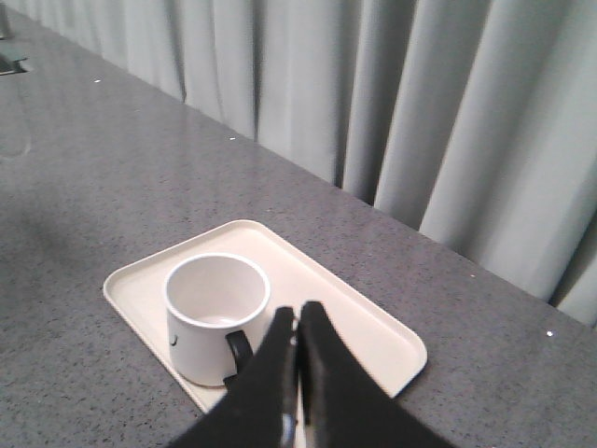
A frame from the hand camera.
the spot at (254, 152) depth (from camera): 83.4 cm.
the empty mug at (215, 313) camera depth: 47.7 cm.
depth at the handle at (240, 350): 37.6 cm.
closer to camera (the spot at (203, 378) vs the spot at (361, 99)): The spot at (203, 378).
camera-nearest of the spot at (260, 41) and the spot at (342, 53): The spot at (342, 53).
